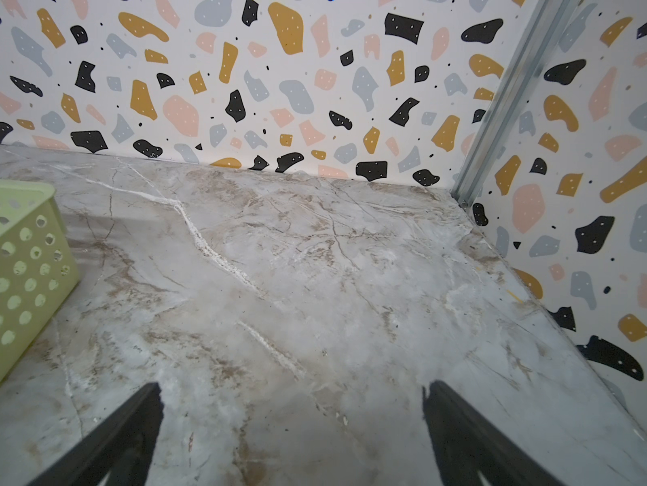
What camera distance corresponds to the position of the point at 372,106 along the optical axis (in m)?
0.444

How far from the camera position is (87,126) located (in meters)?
0.426

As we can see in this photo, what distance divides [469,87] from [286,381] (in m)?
0.468

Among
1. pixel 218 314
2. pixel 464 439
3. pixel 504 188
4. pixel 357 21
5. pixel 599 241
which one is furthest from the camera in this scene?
pixel 504 188

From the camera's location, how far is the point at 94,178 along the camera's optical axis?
35.9cm

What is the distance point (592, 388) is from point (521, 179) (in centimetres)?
27.7

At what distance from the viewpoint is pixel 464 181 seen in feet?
1.651

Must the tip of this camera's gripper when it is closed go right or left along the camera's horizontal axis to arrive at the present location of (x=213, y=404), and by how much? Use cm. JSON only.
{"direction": "left", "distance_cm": 6.4}

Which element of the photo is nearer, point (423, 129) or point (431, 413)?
point (431, 413)

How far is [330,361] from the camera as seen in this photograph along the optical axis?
0.218 meters

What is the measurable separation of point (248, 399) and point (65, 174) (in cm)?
41.1

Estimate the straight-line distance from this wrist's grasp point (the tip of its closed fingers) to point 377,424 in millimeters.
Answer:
125

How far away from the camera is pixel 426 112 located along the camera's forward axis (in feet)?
1.491

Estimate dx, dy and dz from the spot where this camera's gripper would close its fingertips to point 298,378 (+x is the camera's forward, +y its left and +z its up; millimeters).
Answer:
(109, 8, -45)

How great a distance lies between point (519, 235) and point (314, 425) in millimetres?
389

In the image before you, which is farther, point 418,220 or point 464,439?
point 418,220

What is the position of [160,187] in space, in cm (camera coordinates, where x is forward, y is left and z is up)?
(36.8, 23.6, 7.5)

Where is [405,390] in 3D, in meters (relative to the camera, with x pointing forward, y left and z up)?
(0.212, -0.059, -0.103)

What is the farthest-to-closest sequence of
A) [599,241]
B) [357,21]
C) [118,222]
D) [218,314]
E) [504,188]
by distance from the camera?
[504,188] → [357,21] → [599,241] → [118,222] → [218,314]

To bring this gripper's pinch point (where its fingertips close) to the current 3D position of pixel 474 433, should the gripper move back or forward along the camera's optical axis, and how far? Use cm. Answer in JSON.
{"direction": "back", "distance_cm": 2.1}

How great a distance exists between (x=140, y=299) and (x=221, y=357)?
9.5 cm

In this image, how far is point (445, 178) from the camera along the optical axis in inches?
20.42

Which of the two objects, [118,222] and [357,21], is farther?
[357,21]

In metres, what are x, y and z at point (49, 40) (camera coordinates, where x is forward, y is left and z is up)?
(0.356, 0.405, 0.280)

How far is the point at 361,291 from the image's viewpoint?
0.279 metres

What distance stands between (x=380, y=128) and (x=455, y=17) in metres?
0.157

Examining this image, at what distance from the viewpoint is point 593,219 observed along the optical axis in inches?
13.16
